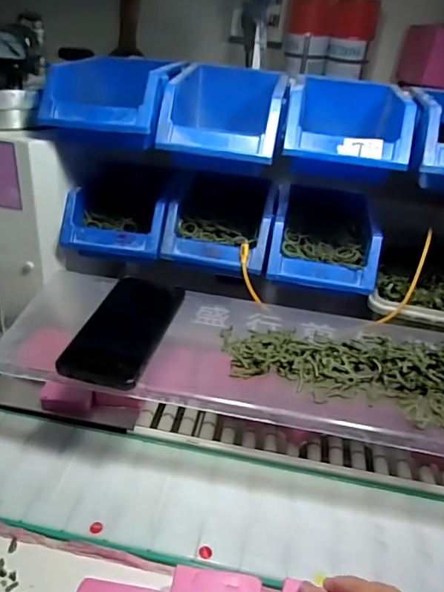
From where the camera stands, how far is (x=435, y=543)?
0.43 meters

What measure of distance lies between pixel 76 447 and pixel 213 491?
5.57 inches

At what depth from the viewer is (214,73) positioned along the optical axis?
625 millimetres

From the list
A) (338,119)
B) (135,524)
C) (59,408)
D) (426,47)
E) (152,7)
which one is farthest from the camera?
(152,7)

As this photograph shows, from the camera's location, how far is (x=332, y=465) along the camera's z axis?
1.640ft

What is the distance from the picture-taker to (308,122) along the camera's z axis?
0.62 m

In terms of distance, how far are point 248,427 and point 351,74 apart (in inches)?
21.91

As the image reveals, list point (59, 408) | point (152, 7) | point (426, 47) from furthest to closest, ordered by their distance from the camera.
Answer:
point (152, 7) → point (426, 47) → point (59, 408)

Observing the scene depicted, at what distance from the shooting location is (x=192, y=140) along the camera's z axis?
510 mm

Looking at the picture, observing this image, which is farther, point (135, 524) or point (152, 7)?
point (152, 7)

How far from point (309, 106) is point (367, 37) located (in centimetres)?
22.2

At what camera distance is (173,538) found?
409 mm

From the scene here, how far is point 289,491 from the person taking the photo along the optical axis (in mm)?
457

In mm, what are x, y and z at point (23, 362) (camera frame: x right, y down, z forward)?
(-224, 75, 547)

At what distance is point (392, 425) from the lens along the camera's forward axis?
0.43m

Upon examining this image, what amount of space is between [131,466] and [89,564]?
9.7 cm

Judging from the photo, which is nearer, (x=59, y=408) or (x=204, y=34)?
(x=59, y=408)

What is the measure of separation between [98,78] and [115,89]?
0.076ft

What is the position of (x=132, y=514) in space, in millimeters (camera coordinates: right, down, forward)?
(-78, 192, 422)

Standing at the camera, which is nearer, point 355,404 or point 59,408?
point 355,404

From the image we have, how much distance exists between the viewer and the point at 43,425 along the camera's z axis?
498mm

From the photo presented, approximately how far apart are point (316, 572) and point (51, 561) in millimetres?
215

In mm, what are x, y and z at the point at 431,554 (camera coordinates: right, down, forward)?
(181, 224, 419)
